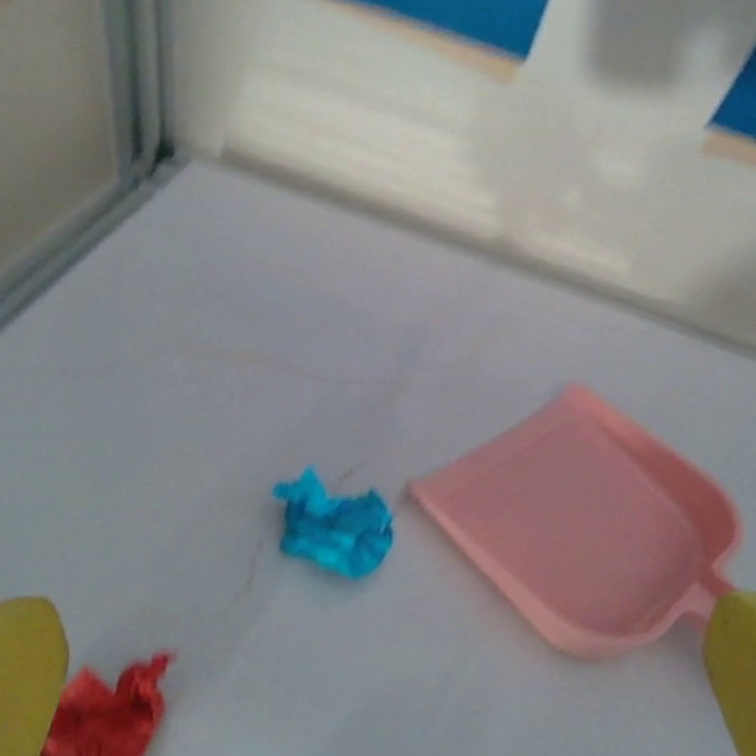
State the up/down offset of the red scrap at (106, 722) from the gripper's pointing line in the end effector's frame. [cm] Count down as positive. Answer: +12.2
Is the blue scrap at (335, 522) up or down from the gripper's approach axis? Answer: down
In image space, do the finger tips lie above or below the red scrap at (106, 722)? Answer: above
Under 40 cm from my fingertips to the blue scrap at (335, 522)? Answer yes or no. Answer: yes
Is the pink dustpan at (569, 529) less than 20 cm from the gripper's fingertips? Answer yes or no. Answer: no
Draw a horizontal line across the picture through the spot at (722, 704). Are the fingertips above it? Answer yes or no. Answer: yes
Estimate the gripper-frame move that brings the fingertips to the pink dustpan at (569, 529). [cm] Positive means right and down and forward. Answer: (+9.9, +13.6, +19.8)
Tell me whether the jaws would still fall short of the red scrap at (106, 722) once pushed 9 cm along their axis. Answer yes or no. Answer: no
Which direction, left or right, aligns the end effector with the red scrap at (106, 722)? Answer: left
